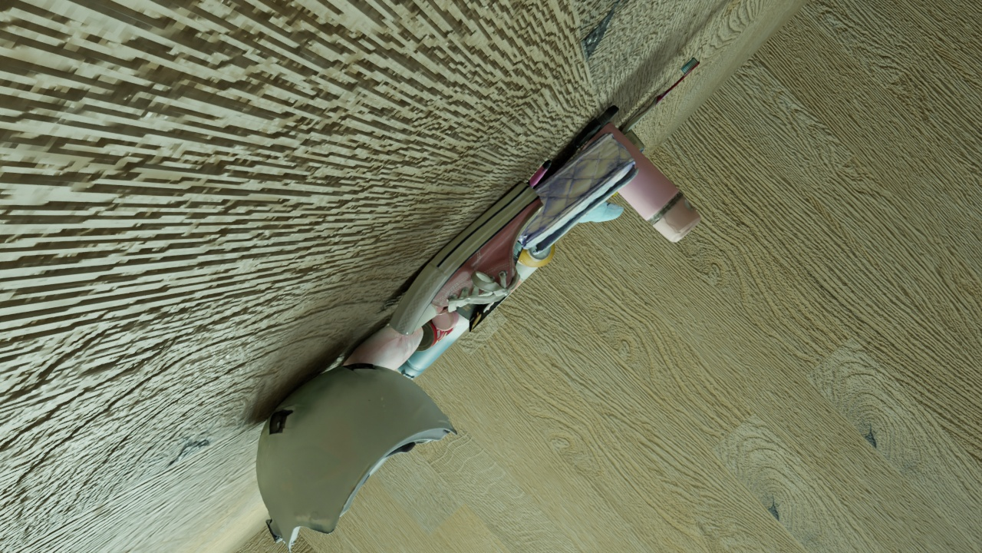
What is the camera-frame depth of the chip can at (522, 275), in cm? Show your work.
Edge pixels: (470, 329), (543, 260)
Actual size across the view ≈ 20.9 cm
Size in pixels = √((543 − 470)² + (329 − 260)²) = 100 px
Focal length ≈ 700 px
Distance from the camera = focal length × actual size / size in pixels = 700 × 20.9 / 100 = 146.3 cm
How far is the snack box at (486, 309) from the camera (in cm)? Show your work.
Edge pixels: (459, 313), (522, 249)
Actual size across the view ≈ 14.2 cm
Size in pixels = √((522 − 459)² + (313 − 249)²) = 90 px
Distance from the camera = focal length × actual size / size in pixels = 700 × 14.2 / 90 = 110.4 cm
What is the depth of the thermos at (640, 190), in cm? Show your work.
Edge pixels: (593, 135), (689, 231)
Actual size across the view ≈ 20.4 cm
Size in pixels = √((689 − 593)² + (231 − 135)²) = 136 px
Distance from the camera = focal length × actual size / size in pixels = 700 × 20.4 / 136 = 105.0 cm
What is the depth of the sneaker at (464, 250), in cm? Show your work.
Edge pixels: (527, 182), (391, 327)
Actual size across the view ≈ 23.6 cm
Size in pixels = √((527 − 391)² + (327 − 182)²) = 199 px
Distance from the camera = focal length × actual size / size in pixels = 700 × 23.6 / 199 = 83.0 cm
